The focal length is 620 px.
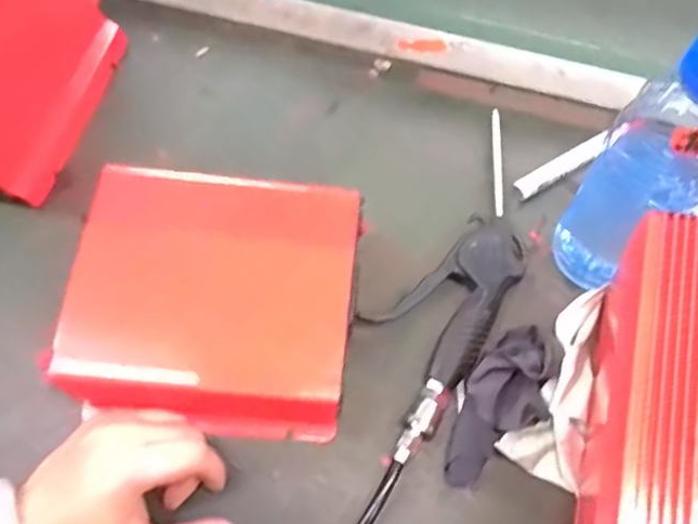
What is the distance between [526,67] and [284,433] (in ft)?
1.188

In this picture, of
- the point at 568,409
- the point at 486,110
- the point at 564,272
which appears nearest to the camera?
the point at 568,409

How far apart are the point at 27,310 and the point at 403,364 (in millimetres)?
260

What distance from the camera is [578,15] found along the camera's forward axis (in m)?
0.939

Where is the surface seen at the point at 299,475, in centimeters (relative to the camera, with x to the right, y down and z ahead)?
(-3.2, 14.0, 41.1)

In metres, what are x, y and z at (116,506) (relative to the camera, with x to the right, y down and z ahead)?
(-0.126, 0.133, 0.348)

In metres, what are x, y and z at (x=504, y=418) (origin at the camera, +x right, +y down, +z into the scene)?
(0.104, 0.104, 0.411)

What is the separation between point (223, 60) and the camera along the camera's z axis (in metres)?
0.532

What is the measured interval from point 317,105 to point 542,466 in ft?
1.069

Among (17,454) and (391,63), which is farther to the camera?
(391,63)

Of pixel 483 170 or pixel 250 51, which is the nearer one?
pixel 483 170

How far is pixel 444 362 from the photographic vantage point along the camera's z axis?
426 mm

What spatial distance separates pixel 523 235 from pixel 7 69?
414mm

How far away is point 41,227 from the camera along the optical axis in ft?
1.512

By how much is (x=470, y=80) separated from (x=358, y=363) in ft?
0.857

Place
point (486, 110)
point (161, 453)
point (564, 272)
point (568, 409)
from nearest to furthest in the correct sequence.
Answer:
point (161, 453)
point (568, 409)
point (564, 272)
point (486, 110)

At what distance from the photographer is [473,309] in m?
0.437

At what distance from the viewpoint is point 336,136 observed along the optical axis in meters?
0.514

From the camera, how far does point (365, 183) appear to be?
502 mm

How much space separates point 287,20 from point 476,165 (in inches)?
8.50

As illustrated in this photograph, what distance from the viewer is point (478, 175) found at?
48.2 centimetres

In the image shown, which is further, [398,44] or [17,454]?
[398,44]

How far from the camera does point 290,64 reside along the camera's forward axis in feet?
1.742
